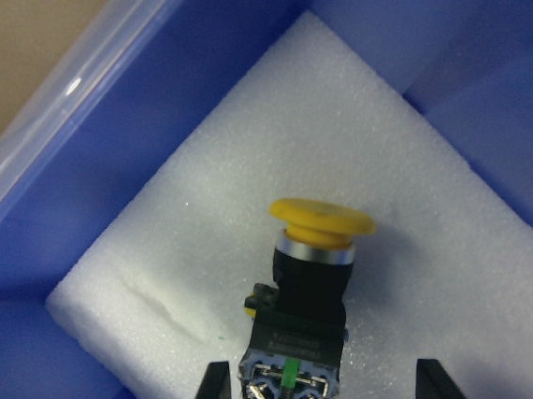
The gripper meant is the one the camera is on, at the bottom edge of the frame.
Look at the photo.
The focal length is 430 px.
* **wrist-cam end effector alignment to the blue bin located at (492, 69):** right 1.4 inches; up 3.9 inches
